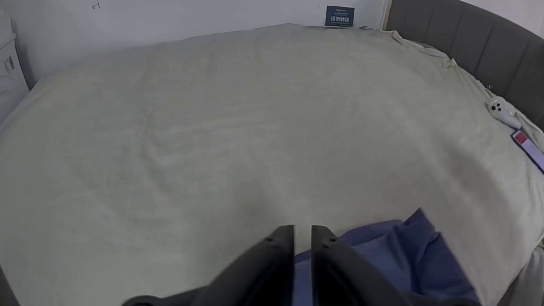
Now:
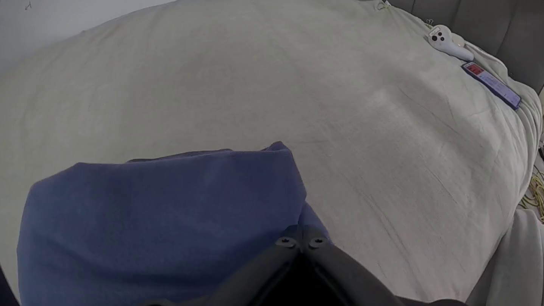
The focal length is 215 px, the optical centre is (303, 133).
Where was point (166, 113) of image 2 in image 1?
[340, 184]
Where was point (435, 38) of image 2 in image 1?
[493, 108]
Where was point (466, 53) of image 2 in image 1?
[516, 122]
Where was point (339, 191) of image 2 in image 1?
[449, 240]
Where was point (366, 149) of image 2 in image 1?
[460, 214]
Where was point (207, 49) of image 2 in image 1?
[340, 117]
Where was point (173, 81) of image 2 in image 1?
[330, 151]
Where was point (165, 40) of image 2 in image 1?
[293, 95]
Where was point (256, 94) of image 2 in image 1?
[397, 172]
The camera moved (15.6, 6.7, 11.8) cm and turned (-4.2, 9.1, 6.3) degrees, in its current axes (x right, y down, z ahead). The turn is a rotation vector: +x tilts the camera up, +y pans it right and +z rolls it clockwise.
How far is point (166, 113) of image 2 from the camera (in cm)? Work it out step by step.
Same point in image 1: (340, 184)
Lens distortion: too large to triangulate
Estimated depth ≈ 19.6 cm
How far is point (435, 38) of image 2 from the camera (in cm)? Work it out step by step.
Same point in image 1: (493, 108)
Lens distortion: too large to triangulate
Estimated depth ≈ 45.6 cm
